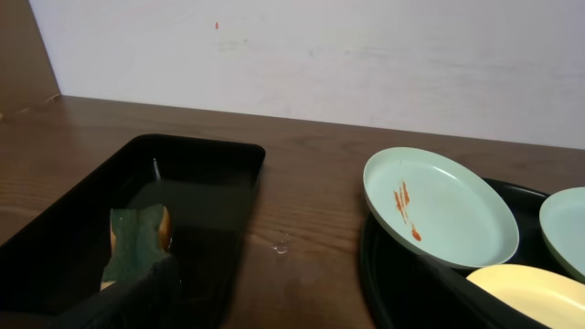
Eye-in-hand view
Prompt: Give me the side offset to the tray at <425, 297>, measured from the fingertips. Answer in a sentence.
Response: It comes to 1.5 inches right.

